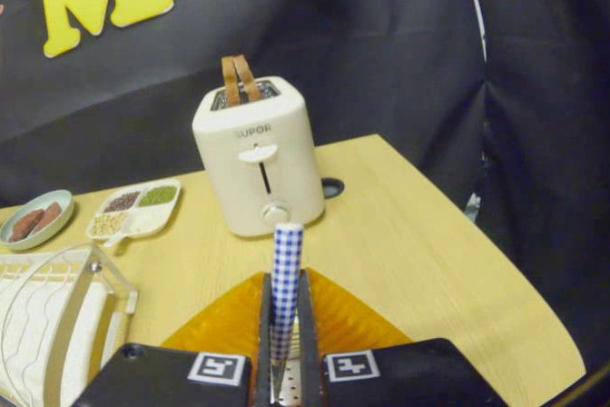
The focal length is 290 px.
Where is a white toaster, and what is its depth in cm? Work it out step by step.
Pixel: (256, 143)
Opposite edges: (205, 169), (313, 144)
Apparent span = √((313 − 205)² + (169 − 144)²) = 111 px
Physical span ≈ 11.1 cm
Depth = focal length × physical span / apparent span = 290 × 11.1 / 111 = 29.0 cm
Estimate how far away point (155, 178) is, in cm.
62.1
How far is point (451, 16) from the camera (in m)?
0.522
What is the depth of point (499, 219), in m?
0.632
